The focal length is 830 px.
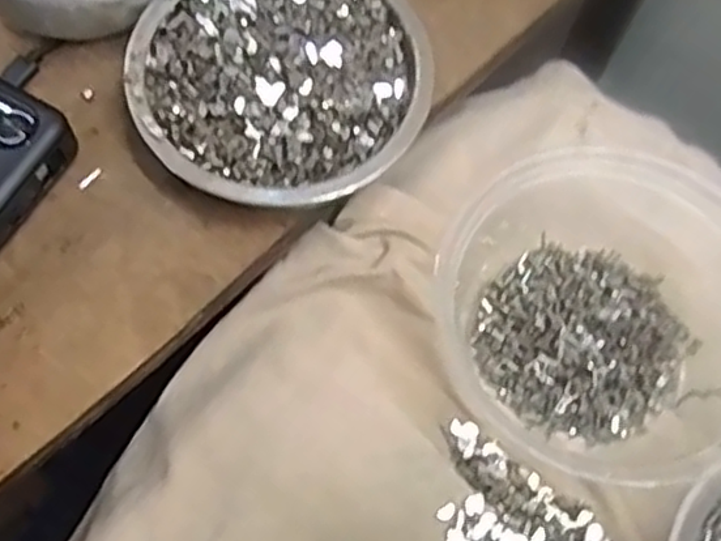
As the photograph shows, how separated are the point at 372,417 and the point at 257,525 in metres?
0.064

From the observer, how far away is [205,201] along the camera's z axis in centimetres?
35.1

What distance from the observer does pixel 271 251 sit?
34.6cm

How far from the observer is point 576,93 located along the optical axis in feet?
1.389

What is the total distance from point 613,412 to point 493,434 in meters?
0.051

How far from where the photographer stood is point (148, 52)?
349mm

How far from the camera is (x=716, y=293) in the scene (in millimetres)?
378

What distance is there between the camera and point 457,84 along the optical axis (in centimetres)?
37.8

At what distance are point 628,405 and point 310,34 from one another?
20.5cm

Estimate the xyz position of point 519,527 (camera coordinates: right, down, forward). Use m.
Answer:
(0.062, 0.101, 0.327)

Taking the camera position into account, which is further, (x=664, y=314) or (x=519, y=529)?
(x=664, y=314)

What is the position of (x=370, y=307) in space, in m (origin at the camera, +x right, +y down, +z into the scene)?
(0.004, 0.016, 0.360)

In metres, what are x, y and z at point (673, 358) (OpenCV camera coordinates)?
(0.133, 0.038, 0.360)

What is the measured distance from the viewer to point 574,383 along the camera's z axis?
0.352m

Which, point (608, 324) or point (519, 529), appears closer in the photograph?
point (519, 529)

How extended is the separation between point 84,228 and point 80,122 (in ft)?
0.165

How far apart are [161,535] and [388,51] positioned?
221 millimetres

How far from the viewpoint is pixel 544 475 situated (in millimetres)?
342

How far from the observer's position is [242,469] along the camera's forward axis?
1.097 ft

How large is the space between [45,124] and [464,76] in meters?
0.182
